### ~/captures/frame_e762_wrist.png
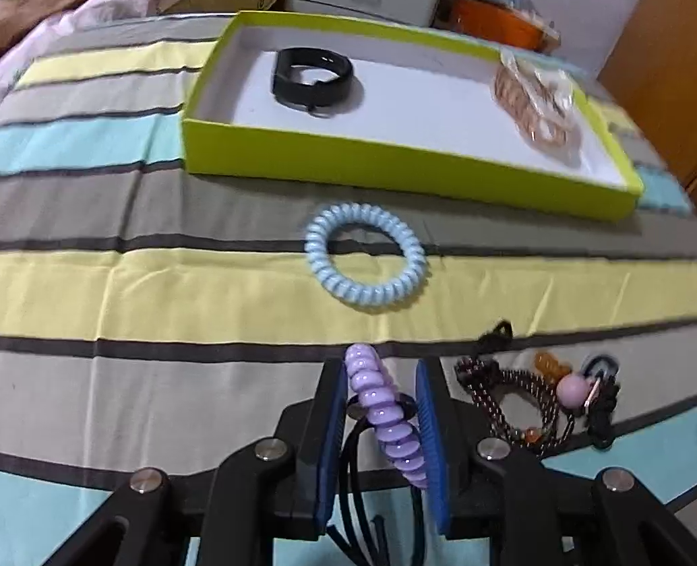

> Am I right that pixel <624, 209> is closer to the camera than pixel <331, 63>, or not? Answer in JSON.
{"value": true}
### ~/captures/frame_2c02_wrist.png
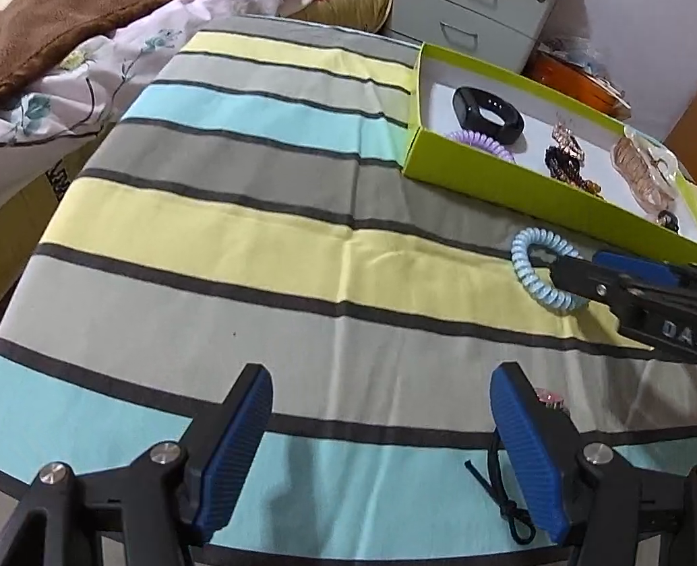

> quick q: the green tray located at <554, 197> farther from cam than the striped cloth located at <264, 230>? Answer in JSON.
{"value": true}
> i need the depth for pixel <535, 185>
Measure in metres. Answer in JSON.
{"value_m": 0.218}
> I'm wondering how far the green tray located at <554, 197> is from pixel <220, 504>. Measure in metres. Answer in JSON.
{"value_m": 0.232}
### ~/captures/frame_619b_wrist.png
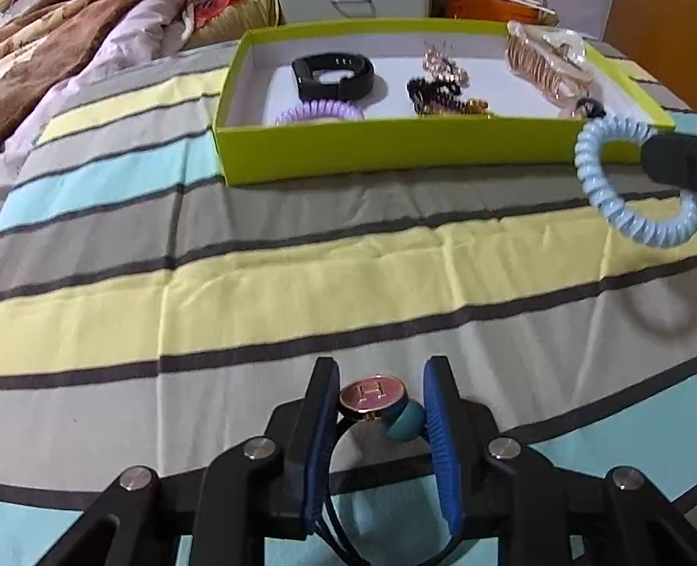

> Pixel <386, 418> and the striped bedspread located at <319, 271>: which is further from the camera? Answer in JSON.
{"value": "striped bedspread located at <319, 271>"}
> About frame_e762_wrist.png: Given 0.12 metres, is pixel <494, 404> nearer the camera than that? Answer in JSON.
{"value": false}
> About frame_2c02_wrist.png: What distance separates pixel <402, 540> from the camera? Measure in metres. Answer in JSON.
{"value_m": 0.124}
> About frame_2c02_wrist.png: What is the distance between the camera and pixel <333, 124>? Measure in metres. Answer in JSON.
{"value_m": 0.250}
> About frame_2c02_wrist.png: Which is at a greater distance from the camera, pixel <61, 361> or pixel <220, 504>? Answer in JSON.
{"value": "pixel <61, 361>"}
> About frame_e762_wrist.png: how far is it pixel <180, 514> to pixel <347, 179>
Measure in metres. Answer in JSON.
{"value_m": 0.171}
